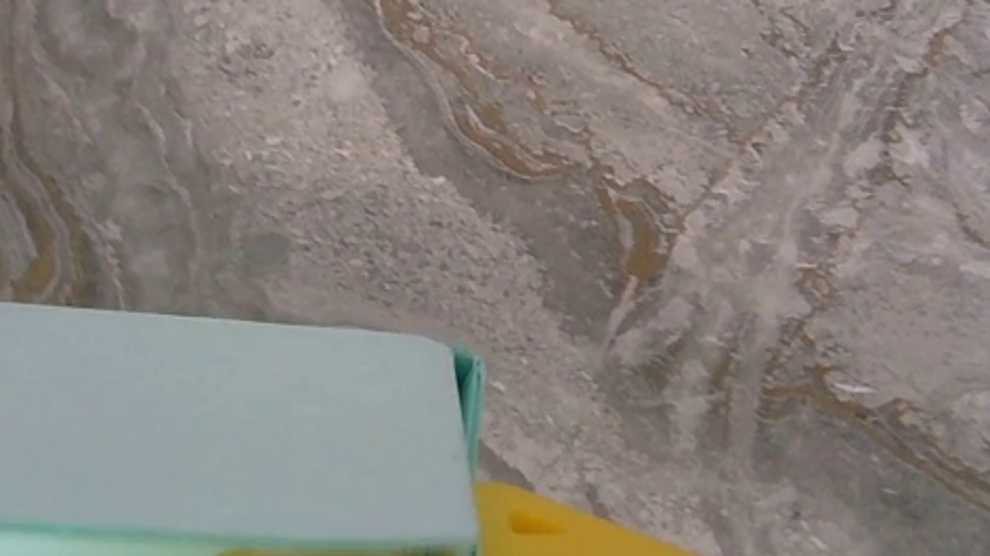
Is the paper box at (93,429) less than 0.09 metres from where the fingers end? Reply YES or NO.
YES
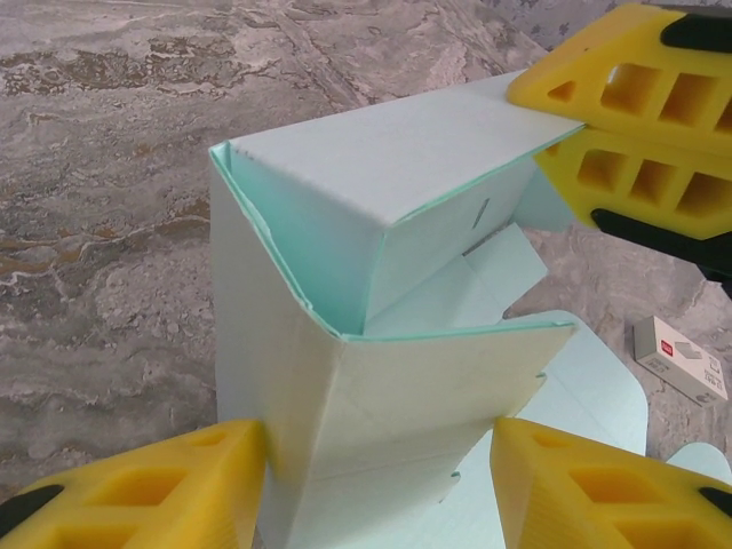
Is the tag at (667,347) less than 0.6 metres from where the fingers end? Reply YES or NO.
YES
